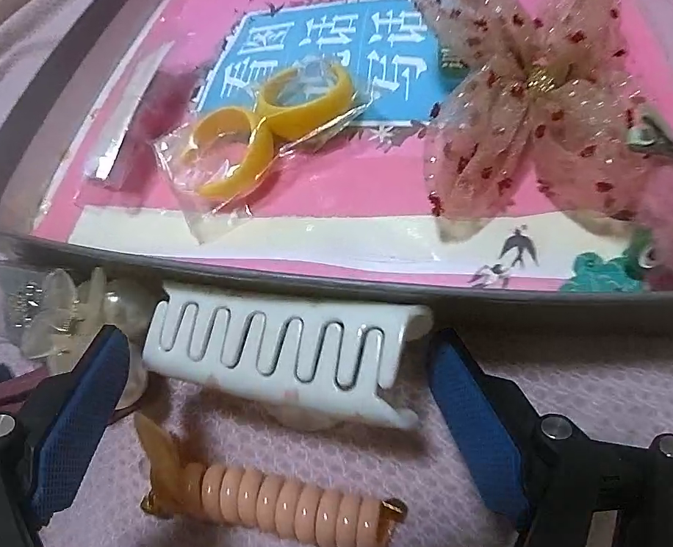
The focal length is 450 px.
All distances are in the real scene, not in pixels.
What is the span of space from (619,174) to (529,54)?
5.1 centimetres

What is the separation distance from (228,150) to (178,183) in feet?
0.077

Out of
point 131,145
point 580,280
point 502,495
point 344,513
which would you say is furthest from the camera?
point 131,145

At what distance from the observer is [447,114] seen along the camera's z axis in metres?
0.133

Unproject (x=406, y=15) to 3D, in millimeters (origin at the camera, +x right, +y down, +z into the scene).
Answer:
(35, -115, 180)

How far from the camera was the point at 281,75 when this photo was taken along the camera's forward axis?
0.167 m

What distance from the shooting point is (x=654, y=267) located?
0.360ft

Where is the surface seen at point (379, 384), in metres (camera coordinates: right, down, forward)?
(0.009, 0.023, 0.093)

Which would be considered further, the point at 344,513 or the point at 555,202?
the point at 555,202

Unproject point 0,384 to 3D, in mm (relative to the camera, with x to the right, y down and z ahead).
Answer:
(-129, 49, 138)

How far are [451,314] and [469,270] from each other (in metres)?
0.028

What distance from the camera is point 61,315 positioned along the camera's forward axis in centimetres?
12.6

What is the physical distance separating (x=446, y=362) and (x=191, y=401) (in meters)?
0.079

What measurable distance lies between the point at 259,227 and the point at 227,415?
64mm

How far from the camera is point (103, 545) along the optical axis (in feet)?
0.385

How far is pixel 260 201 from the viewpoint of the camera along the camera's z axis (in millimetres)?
157

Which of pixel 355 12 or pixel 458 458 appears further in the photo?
pixel 355 12

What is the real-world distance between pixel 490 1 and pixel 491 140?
0.178 ft

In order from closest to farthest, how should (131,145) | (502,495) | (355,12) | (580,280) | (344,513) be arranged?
(502,495)
(344,513)
(580,280)
(131,145)
(355,12)

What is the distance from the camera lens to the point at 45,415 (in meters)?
0.074

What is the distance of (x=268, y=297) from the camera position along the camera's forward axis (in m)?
0.109

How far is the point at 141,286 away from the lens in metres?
0.126

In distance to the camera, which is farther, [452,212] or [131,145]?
[131,145]
